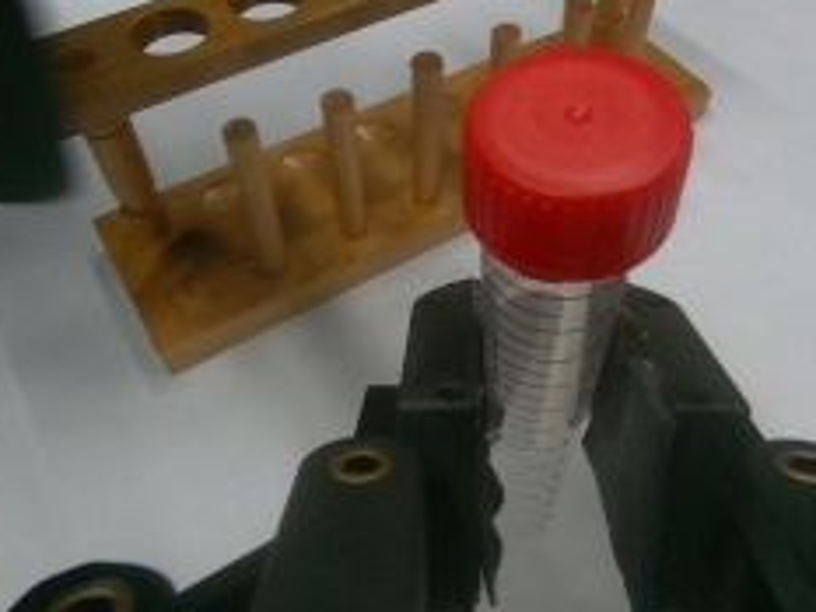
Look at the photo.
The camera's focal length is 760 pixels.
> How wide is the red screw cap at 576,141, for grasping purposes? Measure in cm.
1.6 centimetres
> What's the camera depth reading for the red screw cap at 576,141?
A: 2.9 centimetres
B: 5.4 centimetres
B: 5.4 centimetres
